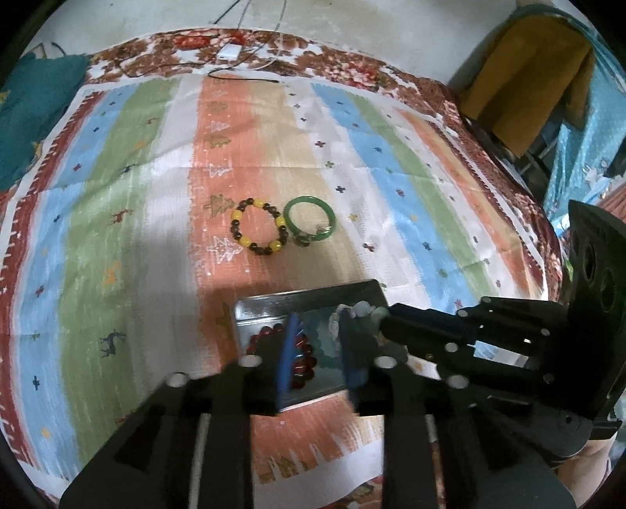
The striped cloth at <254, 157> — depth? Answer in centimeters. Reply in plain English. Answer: The striped cloth at <254, 157> sits 35.6 centimeters from the camera.
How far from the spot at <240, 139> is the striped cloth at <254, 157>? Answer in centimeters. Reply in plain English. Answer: The direct distance between the striped cloth at <254, 157> and the spot at <240, 139> works out to 5.4 centimeters.
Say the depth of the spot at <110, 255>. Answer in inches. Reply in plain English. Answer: From the lens, the spot at <110, 255> is about 8.1 inches away.
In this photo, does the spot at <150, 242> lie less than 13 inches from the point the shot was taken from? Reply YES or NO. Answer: YES.
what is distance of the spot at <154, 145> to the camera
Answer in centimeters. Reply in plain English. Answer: The distance from the camera to the spot at <154, 145> is 29.8 centimeters.
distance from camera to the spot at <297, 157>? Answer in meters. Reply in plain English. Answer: The spot at <297, 157> sits 0.389 meters from the camera.
